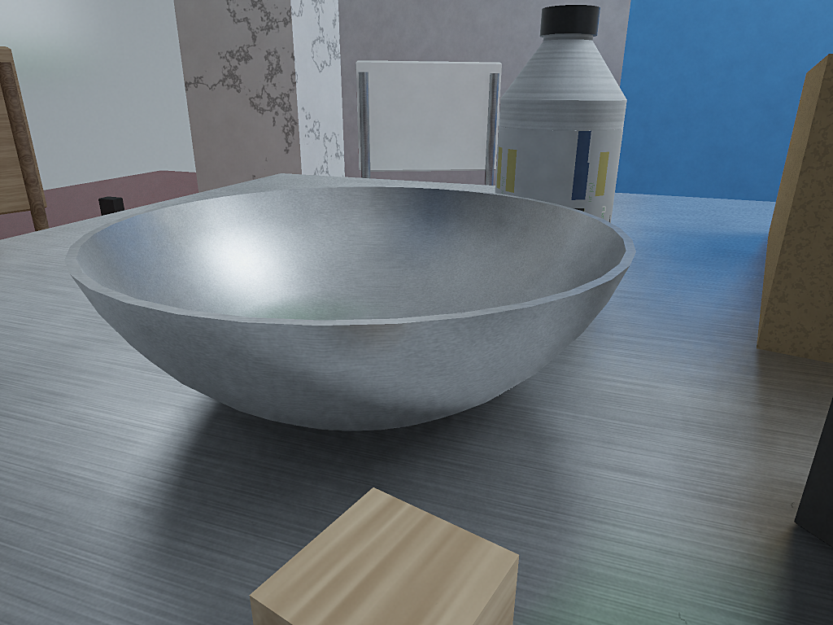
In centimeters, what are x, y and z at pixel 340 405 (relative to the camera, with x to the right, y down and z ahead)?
(-1.9, 2.4, 14.6)

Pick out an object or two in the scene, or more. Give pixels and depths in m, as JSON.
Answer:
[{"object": "bowl", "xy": [352, 279], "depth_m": 0.287}]

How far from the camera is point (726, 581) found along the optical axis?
0.436 ft

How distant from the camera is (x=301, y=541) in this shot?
14.4cm

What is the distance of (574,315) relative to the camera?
0.150m

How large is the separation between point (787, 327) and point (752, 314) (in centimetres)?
5.0

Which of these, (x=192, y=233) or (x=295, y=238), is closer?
(x=192, y=233)

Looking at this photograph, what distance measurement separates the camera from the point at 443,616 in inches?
3.41

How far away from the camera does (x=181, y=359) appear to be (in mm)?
142

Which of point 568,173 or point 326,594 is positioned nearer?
point 326,594

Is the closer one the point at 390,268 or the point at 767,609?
the point at 767,609

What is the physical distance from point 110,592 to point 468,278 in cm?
19.1

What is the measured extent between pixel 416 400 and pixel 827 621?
0.336ft

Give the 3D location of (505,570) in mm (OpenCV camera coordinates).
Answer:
(15, 43, 95)

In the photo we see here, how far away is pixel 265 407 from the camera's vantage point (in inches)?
6.01

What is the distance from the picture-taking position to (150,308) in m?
0.131

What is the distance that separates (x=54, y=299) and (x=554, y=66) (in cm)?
29.2

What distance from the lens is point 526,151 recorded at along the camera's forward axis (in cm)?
30.2
